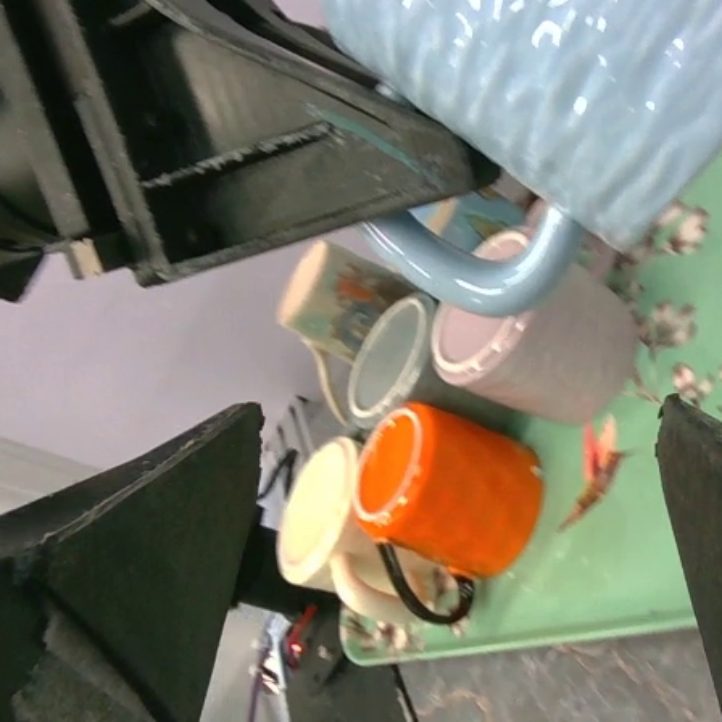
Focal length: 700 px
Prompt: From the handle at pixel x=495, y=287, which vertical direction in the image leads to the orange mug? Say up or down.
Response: Down

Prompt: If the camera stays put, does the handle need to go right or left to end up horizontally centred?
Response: Left

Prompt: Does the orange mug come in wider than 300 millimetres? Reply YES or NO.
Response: NO

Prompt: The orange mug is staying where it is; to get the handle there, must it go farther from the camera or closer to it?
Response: Farther

